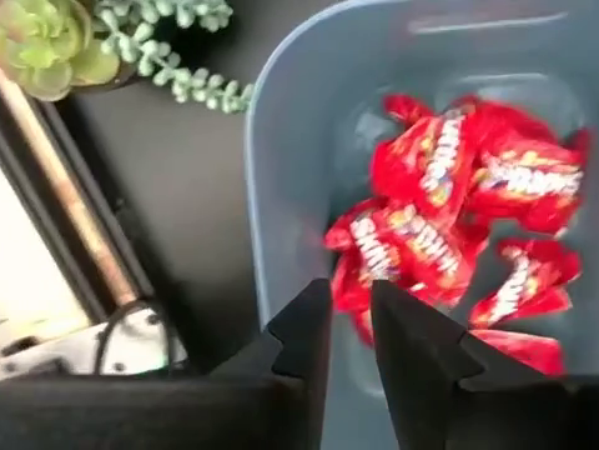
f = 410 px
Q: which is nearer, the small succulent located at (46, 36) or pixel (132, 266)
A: small succulent located at (46, 36)
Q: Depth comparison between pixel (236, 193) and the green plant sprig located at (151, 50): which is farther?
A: pixel (236, 193)
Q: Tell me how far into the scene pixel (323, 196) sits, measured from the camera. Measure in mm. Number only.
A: 259
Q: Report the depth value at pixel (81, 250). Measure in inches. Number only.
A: 14
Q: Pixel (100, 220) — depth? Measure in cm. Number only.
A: 34
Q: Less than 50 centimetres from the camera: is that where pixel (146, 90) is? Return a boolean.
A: true
